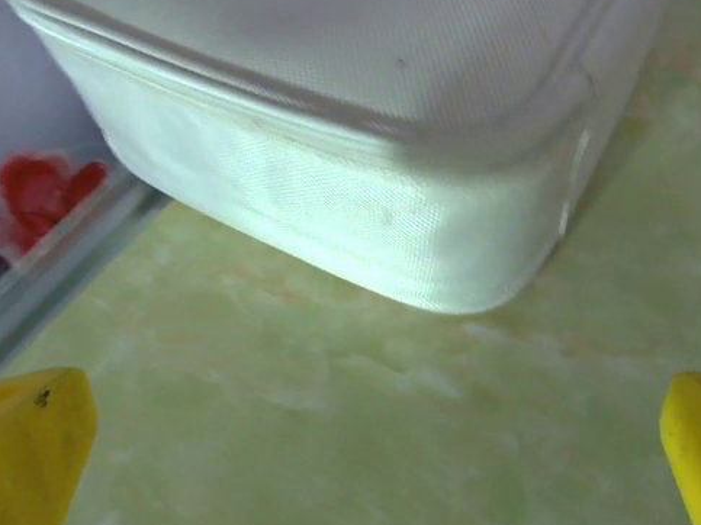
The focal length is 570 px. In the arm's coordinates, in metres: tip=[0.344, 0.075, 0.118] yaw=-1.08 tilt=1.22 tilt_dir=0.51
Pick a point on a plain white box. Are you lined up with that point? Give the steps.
Plain white box: at (370, 86)
Where the gripper would land if lowered straight down: (394, 504)
Error right in the picture ≈ -0.003 m
Error up in the picture ≈ 0.081 m
Picture right, in the arm's axes = (cos(yaw), sin(yaw)) = (cos(-1.08), sin(-1.08)) = (0.471, -0.882)
Picture up, in the arm's axes = (-sin(yaw), cos(yaw)) = (0.882, 0.471)
Move = error right × picture right + error up × picture up = -0.003 × (0.471, -0.882) + 0.081 × (0.882, 0.471) = (0.070, 0.041) m
New position = tip + move = (0.344, 0.075) + (0.070, 0.041) = (0.414, 0.116) m
Length of the move = √(0.070² + 0.041²) = 0.081 m
Lined up (within 0.02 m)? 0.081 ≥ 0.02, so no
